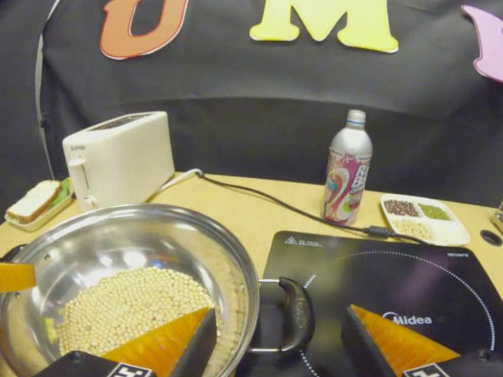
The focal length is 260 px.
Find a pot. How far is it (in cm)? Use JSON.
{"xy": [123, 248], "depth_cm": 26.9}
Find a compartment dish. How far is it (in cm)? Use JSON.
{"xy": [422, 218], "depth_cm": 41.4}
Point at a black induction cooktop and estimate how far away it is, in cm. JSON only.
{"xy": [410, 279], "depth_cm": 23.8}
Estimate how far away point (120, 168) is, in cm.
35.0
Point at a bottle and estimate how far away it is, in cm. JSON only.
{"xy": [347, 169], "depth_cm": 36.1}
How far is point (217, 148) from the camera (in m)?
0.64
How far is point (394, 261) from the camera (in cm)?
26.5
